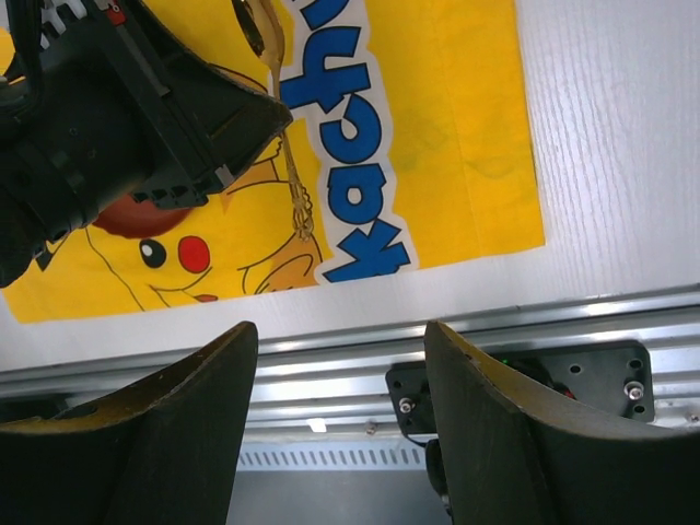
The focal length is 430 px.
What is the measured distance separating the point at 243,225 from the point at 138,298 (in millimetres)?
151

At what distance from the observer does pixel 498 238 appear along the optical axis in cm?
31.0

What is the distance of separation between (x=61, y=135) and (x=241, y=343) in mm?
113

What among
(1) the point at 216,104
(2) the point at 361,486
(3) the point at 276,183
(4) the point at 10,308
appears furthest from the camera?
(4) the point at 10,308

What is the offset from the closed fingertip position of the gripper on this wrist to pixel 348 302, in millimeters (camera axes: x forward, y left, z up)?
(215, -2, -11)

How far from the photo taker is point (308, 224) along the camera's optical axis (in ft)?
1.12

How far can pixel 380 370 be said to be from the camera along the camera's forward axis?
0.38m

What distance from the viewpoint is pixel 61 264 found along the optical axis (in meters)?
0.43

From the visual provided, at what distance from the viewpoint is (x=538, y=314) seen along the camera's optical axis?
0.33 m

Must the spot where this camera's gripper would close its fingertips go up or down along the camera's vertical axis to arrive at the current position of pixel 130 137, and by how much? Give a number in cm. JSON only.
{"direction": "up", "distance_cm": 7.5}

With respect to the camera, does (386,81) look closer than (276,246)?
Yes

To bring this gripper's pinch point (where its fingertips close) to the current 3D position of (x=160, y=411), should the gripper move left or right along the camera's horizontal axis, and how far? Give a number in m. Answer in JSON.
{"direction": "left", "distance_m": 0.029}

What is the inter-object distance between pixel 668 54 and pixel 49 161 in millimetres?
321

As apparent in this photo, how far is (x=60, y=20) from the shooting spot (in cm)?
17.0

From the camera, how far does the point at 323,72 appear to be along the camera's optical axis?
0.30m

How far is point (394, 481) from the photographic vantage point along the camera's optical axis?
42.2 centimetres

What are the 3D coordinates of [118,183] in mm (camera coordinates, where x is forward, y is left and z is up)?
(183, 100, 36)

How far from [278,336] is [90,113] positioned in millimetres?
265

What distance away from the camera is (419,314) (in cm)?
35.2

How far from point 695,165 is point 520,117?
11.0 cm

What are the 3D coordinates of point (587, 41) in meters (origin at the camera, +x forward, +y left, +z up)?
(0.253, -0.142, 0.135)

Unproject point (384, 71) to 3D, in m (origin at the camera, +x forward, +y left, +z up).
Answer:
(0.287, -0.023, 0.131)

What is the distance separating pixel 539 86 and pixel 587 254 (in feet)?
0.39

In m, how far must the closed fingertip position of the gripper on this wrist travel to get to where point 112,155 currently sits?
0.12

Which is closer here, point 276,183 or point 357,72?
point 357,72

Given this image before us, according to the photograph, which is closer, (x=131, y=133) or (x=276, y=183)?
(x=131, y=133)

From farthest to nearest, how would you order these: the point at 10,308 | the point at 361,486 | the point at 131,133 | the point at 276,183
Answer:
the point at 10,308
the point at 361,486
the point at 276,183
the point at 131,133
